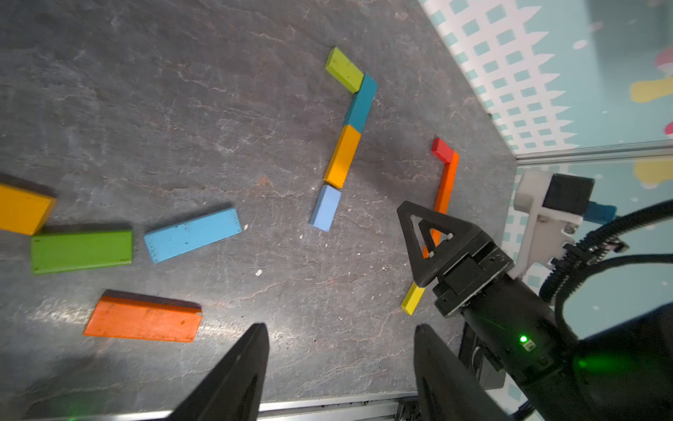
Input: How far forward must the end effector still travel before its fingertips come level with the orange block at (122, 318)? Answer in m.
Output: 0.090 m
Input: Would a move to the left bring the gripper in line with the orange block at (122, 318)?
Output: yes
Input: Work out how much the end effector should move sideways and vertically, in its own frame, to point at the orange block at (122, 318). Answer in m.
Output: left 0.205 m, down 0.102 m
